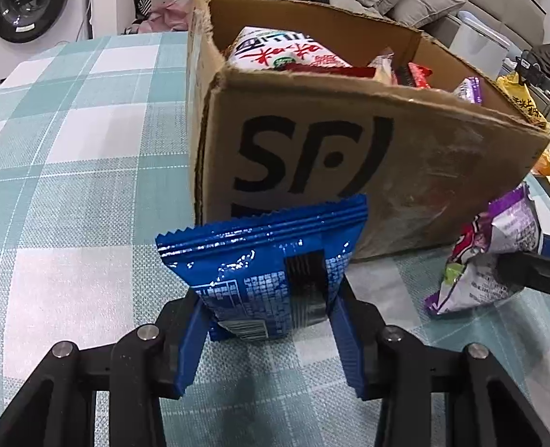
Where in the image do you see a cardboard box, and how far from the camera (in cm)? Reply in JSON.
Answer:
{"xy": [375, 166], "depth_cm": 10.4}

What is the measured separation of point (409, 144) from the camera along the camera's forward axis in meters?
0.098

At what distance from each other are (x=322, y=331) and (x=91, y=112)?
10.67 inches

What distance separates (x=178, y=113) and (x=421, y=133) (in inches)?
8.75

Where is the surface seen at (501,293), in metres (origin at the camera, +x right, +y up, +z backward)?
(0.127, -0.043, -0.129)

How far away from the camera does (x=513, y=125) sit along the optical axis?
105mm

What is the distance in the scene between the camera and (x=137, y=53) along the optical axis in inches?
12.66

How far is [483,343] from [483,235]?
87 mm

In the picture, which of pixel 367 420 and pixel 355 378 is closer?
pixel 355 378

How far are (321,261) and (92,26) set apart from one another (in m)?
1.610

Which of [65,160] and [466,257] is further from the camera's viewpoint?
[65,160]

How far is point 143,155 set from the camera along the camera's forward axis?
0.211 metres

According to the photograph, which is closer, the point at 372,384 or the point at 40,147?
the point at 372,384

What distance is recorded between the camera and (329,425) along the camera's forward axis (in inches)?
4.88

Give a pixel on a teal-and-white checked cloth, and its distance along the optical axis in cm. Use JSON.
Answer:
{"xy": [36, 185], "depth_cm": 17.2}

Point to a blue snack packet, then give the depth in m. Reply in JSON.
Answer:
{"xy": [264, 263], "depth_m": 0.087}

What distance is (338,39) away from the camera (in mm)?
198

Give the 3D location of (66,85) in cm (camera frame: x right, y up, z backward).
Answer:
(-24.2, 15.3, -25.4)

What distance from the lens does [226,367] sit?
0.135 meters

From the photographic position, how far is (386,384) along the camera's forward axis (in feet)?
0.215
